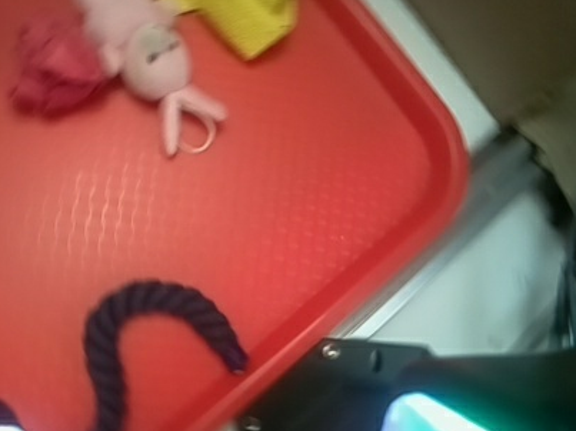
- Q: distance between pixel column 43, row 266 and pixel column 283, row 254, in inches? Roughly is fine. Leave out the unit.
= 5
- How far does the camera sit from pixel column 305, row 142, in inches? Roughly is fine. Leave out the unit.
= 11
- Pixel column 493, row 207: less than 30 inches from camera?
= Yes
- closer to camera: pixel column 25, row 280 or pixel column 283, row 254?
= pixel column 25, row 280
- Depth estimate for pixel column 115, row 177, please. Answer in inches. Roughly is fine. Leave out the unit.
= 10
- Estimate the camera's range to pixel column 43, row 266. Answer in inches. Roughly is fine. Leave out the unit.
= 9
